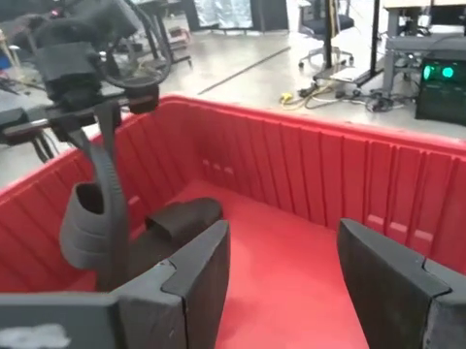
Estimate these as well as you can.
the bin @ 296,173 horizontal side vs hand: right
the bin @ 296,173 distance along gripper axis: 0.372 m
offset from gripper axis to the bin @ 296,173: right by 0.053 m, down by 0.113 m
